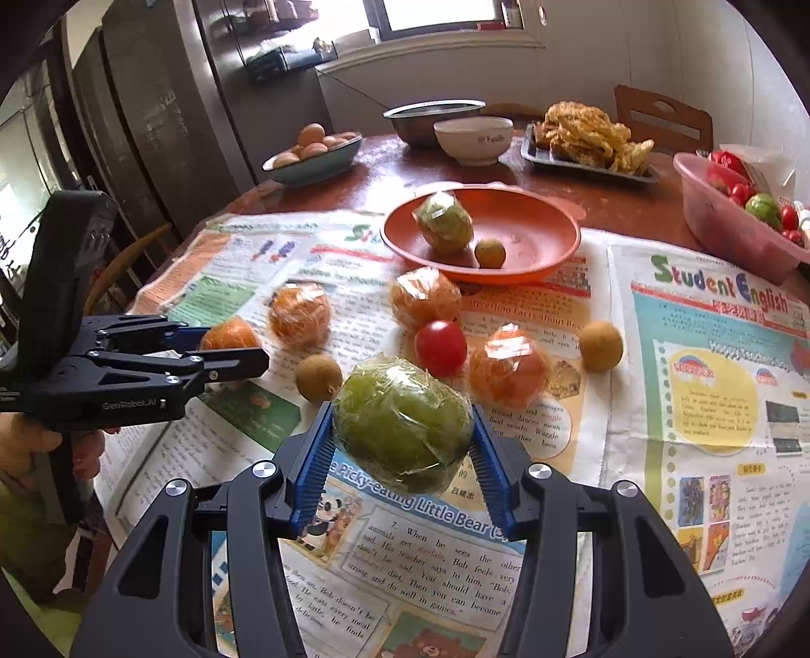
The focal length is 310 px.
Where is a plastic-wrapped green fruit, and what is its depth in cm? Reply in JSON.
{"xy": [403, 423], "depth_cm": 8.9}
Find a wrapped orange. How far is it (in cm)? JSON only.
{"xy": [228, 334], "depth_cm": 16.8}
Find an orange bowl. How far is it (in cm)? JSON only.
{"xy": [532, 223], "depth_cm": 23.5}
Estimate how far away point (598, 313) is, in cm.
17.2
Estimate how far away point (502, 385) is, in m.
0.12
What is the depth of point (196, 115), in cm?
55.5
